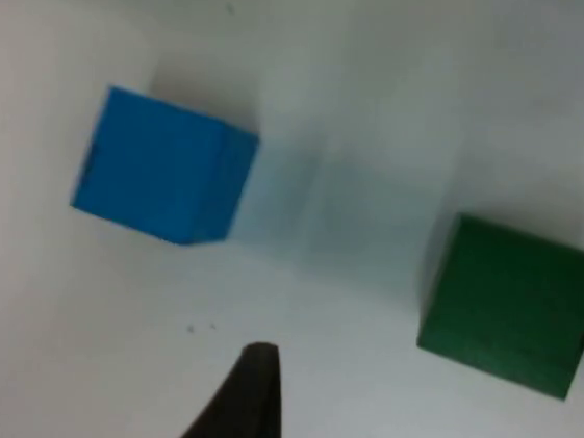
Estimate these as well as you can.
1. Give me the width of the blue cube near (x=166, y=169), please. Report lengths in inches.
Side to side, the width of the blue cube near (x=166, y=169) is about 2.4 in.
2. Give the depth of the green cube near (x=517, y=299) relative to the camera. Report lengths in inches.
The estimated depth of the green cube near (x=517, y=299) from the camera is 8.1 in.
3. The blue cube near (x=166, y=169) — depth (inches)?
From where the picture was taken, the blue cube near (x=166, y=169) is about 9.1 in away.
